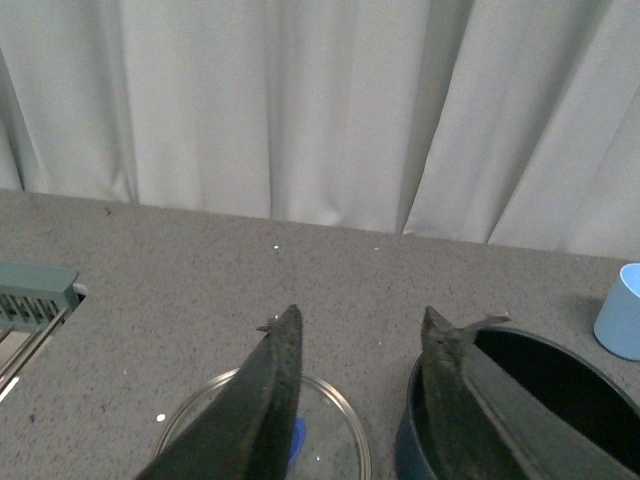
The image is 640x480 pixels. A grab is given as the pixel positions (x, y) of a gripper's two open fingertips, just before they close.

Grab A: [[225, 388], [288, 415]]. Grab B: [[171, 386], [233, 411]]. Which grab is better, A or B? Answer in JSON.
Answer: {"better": "B", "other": "finger_hits_object"}

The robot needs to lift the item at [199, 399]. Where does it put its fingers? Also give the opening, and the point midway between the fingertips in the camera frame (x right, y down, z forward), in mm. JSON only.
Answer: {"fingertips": [[187, 392], [212, 409]], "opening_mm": 30, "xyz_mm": [-105, 136, 350]}

